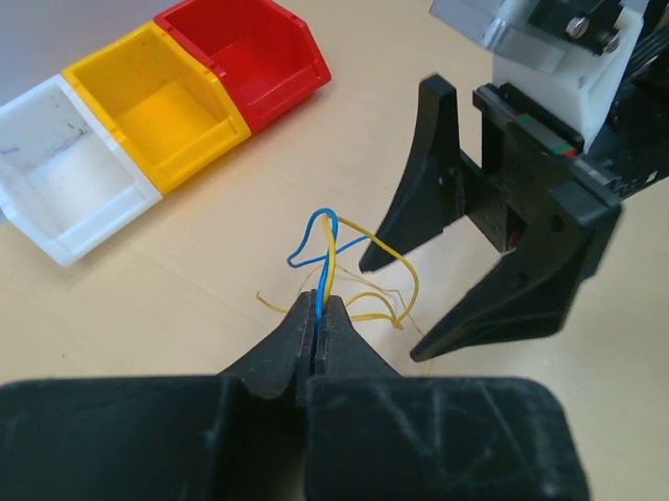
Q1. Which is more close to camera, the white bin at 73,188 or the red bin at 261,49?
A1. the white bin

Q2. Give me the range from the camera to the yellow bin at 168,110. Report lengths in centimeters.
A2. ~51.6 cm

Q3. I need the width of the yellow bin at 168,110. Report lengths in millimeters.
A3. ~119 mm

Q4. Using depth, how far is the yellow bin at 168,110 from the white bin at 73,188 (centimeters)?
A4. ~14.8 cm

